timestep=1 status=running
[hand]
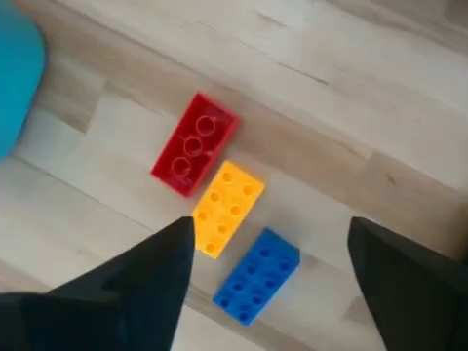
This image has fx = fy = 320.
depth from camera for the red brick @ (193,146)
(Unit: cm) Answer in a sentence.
The red brick @ (193,146) has a depth from the camera of 22.2cm.
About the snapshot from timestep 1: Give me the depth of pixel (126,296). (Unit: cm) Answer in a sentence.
The z-distance from the camera to pixel (126,296) is 5.9cm.
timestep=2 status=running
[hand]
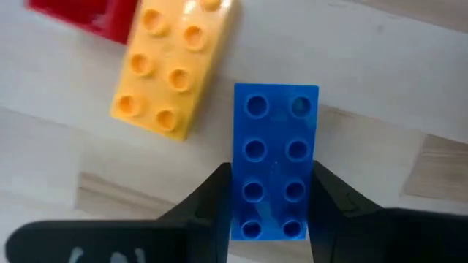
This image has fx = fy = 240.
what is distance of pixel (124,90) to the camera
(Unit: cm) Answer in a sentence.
From where the picture was taken, pixel (124,90) is about 9.7cm away.
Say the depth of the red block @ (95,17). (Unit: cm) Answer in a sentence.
The red block @ (95,17) lies at roughly 10.1cm from the camera.
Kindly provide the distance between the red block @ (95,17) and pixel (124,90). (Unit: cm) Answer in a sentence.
In the real scene, the red block @ (95,17) and pixel (124,90) are separated by 3.6cm, point to point.
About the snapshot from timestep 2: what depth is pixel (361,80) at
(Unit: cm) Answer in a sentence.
Pixel (361,80) lies at roughly 10.7cm from the camera.
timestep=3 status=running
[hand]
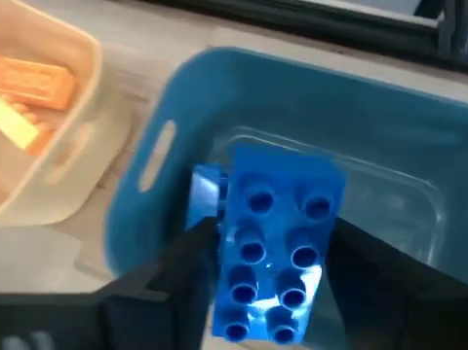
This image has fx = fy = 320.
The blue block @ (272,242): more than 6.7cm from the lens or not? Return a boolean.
true
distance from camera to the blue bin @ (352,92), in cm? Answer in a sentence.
The blue bin @ (352,92) lies at roughly 18.5cm from the camera.
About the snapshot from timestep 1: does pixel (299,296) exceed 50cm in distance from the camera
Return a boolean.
false
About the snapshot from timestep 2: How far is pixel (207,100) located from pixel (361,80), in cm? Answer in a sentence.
The vector from pixel (207,100) to pixel (361,80) has a length of 7.2cm.
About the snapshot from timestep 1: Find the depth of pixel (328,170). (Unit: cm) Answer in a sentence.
Pixel (328,170) has a depth from the camera of 21.8cm.
